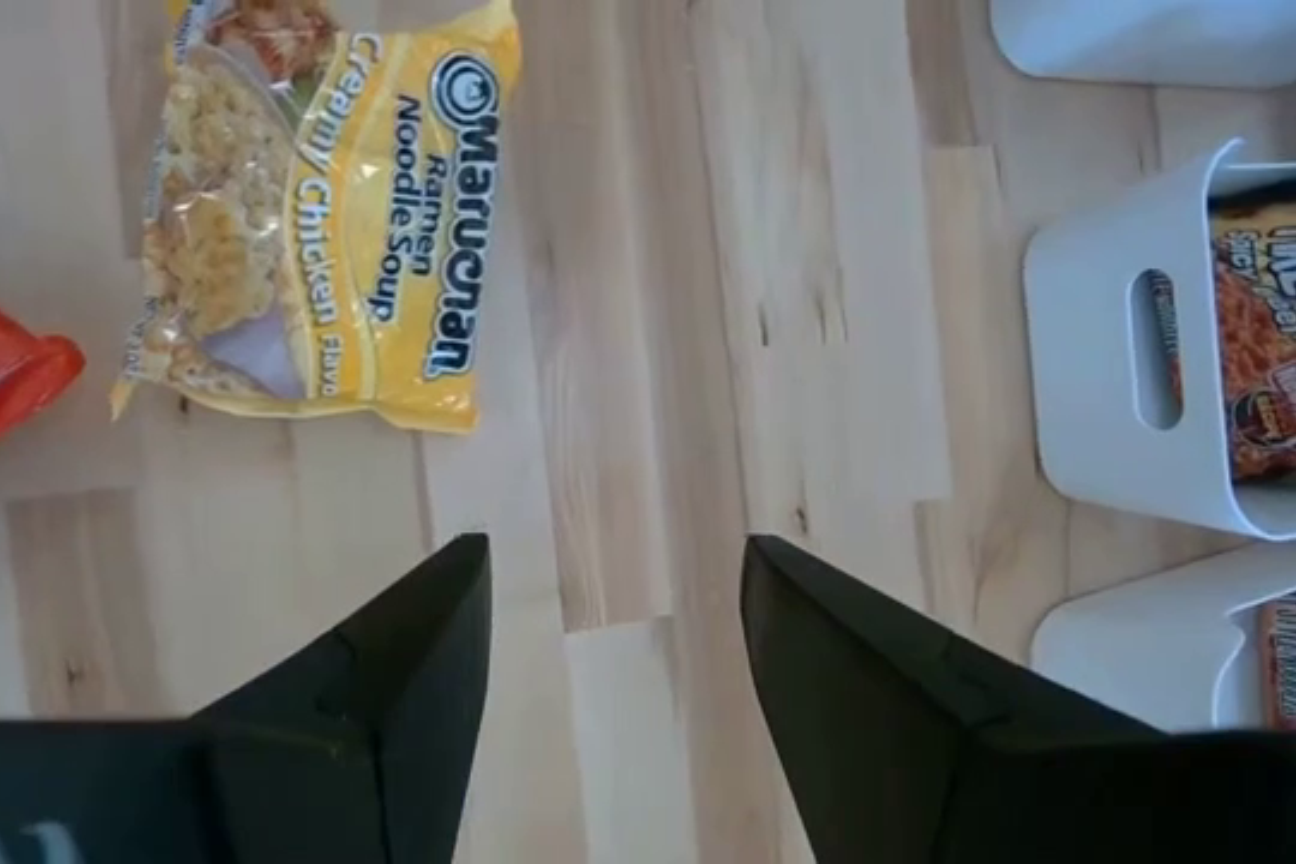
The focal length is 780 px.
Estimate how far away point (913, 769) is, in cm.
6.5
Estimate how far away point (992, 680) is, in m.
0.066
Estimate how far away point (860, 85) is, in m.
0.319
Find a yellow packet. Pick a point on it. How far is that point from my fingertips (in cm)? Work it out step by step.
Where the fingertips would meet: at (628, 565), depth ~ 10.9 cm
Yellow packet: at (322, 178), depth ~ 23.0 cm
Ahead = object depth - fingertip depth = 23.0 - 10.9 = 12.1 cm
Right of the fingertips ~ -7.8 cm
Down from the fingertips ~ -9.3 cm
Total distance = sqrt(ahead**2 + right**2 + down**2) = sqrt(12.1**2 + (-7.8)**2 + (-9.3)**2) = 17.1 cm
